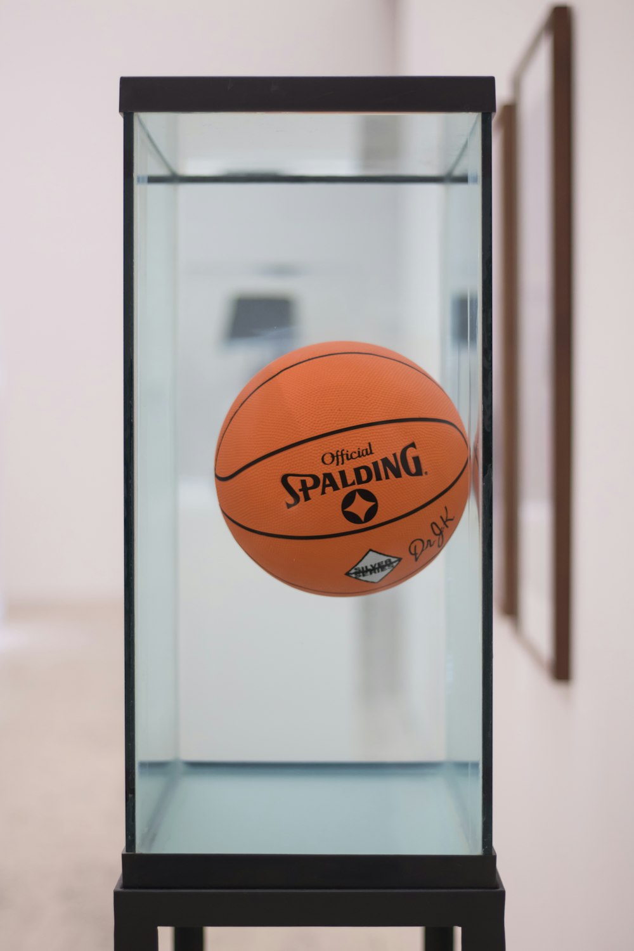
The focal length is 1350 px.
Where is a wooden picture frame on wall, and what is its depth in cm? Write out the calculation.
Pixel: (504, 365)
Edge pixels: (504, 106), (512, 616)
Apparent size = √((512 - 504)² + (616 - 106)²) = 510 px
True size ≈ 78.7 cm
Depth = focal length × true size / apparent size = 1350 × 78.7 / 510 = 208.3 cm
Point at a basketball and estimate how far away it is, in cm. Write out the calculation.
Pixel: (342, 469)
Edge pixels: (215, 463), (470, 475)
Apparent size = √((470 - 215)² + (475 - 463)²) = 255 px
True size ≈ 23.0 cm
Depth = focal length × true size / apparent size = 1350 × 23.0 / 255 = 121.8 cm
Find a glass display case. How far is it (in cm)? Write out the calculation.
Pixel: (207, 619)
Edge pixels: (298, 83), (298, 882)
Apparent size = 882 - 83 = 799 px
True size ≈ 83.2 cm
Depth = focal length × true size / apparent size = 1350 × 83.2 / 799 = 140.6 cm
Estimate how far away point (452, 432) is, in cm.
124.1
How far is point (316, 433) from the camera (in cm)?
120.4
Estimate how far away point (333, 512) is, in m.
1.198
